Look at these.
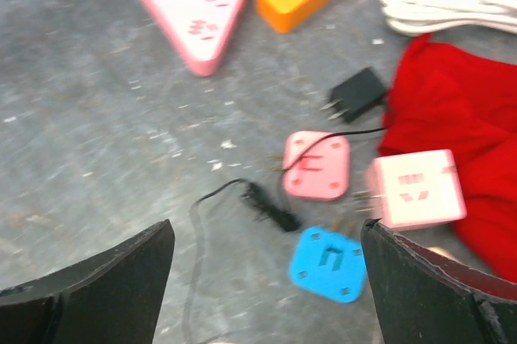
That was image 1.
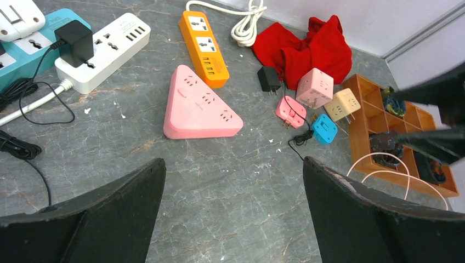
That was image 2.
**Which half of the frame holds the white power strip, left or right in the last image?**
left

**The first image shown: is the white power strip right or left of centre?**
right

